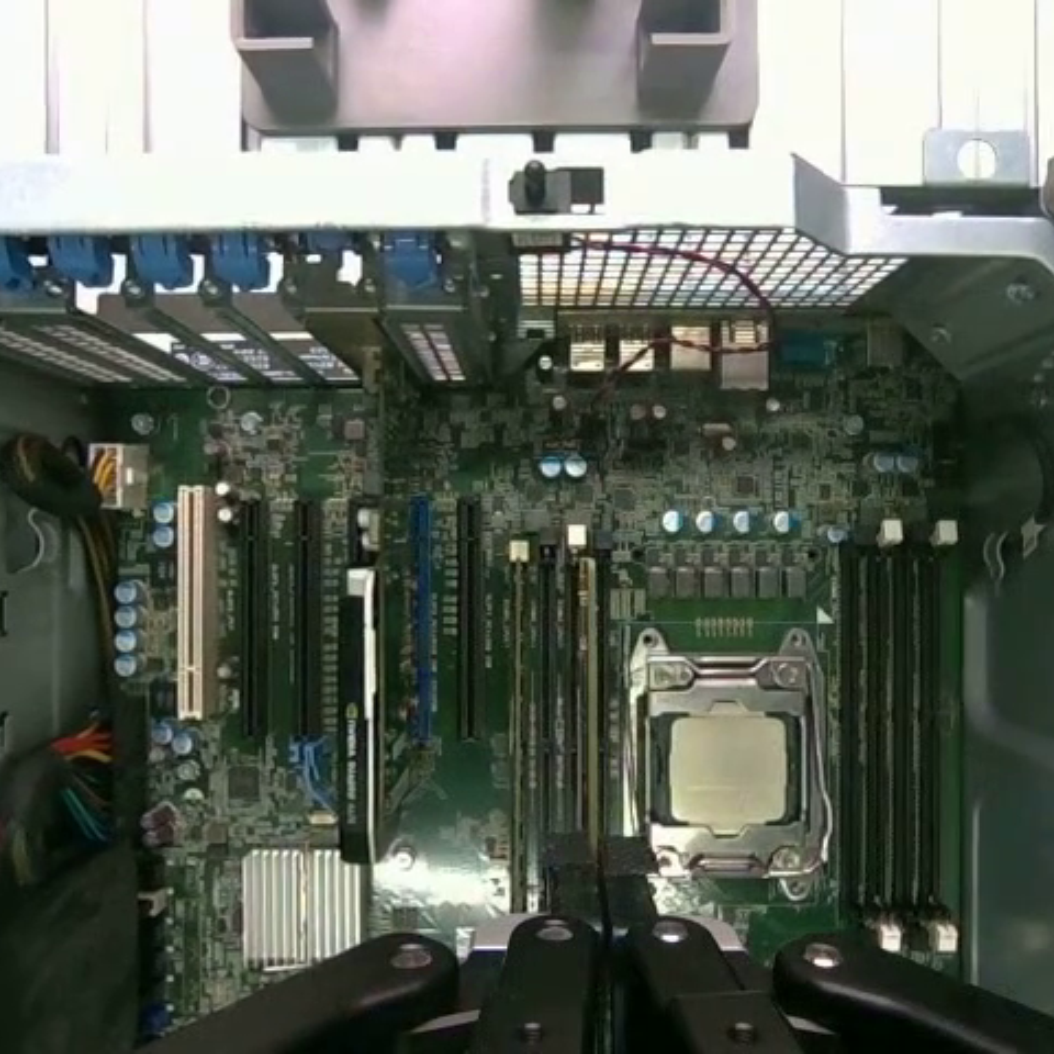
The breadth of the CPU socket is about 7.2 centimeters.
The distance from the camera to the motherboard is 32.1 centimeters.
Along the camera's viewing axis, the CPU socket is 32.2 centimeters out.
